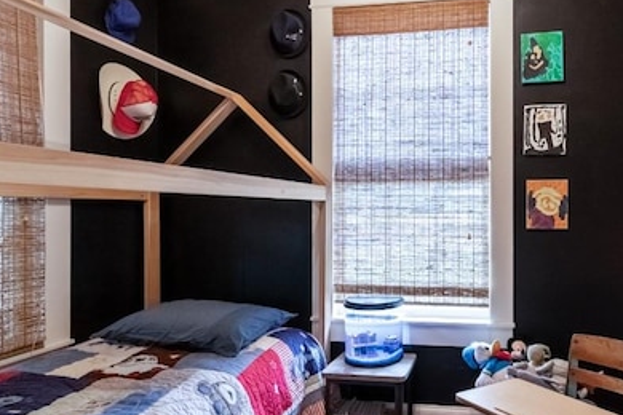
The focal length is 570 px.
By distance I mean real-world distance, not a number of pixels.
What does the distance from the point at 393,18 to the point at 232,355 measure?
193 cm

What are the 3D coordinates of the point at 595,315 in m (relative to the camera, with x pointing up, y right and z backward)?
(-0.55, 1.44, -2.77)

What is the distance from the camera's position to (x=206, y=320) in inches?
100

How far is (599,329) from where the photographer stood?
109 inches

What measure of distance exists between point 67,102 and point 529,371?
7.92 feet

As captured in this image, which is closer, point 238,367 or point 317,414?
point 238,367

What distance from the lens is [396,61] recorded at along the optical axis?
10.1 feet

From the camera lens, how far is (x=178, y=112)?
11.3 ft

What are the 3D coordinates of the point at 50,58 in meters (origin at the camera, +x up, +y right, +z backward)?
(0.65, -1.14, -2.62)

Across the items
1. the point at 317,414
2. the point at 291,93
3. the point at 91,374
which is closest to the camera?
the point at 91,374

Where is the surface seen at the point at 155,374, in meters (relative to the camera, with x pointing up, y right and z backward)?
(-0.62, -0.58, -2.11)

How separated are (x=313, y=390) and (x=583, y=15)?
2288 mm

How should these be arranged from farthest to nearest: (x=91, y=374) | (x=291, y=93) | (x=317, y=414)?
(x=291, y=93) → (x=317, y=414) → (x=91, y=374)

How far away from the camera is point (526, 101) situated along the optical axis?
9.46 ft

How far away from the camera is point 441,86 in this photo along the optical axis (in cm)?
301

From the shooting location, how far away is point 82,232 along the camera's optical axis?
2836 millimetres

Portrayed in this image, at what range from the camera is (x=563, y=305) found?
2.82m

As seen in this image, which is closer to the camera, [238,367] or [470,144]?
[238,367]

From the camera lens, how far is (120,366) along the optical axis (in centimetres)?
223

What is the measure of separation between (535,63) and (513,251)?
0.96 metres

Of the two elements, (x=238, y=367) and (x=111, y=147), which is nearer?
(x=238, y=367)

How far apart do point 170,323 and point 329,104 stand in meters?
1.43

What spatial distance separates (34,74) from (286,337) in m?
1.61
